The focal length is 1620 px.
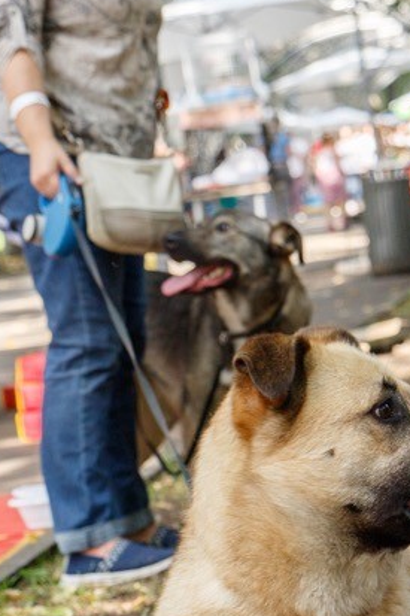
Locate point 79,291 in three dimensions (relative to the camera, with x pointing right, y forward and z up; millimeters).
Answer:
(-470, 6115, 62)

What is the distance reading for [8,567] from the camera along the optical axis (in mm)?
6642

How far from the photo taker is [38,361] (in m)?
8.32

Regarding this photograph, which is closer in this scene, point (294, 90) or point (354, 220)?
point (354, 220)

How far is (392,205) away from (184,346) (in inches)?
425

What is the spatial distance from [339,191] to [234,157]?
8907 mm

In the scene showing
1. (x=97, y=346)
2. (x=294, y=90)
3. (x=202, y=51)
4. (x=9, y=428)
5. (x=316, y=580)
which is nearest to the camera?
(x=316, y=580)

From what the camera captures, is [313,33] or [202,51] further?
[313,33]

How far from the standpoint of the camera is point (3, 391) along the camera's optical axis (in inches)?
410

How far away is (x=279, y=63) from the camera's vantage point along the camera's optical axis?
146 ft

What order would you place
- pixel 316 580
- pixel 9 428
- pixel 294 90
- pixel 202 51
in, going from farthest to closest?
pixel 294 90 → pixel 202 51 → pixel 9 428 → pixel 316 580

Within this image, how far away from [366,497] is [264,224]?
16.7ft

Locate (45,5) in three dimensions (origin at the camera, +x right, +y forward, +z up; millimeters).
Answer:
(-602, 6133, 1143)

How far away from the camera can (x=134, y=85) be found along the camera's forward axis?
20.9 feet

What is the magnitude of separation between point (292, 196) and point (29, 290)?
11.1 meters

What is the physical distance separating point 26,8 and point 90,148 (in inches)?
24.2

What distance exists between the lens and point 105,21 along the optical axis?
6191 millimetres

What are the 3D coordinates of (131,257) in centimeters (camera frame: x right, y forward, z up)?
(-29, 651, 20)

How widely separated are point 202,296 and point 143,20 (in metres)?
2.11

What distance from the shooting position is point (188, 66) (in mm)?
28872

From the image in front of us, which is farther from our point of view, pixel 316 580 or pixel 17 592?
pixel 17 592

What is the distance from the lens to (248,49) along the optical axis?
31.4 metres

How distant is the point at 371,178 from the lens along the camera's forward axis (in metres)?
18.6
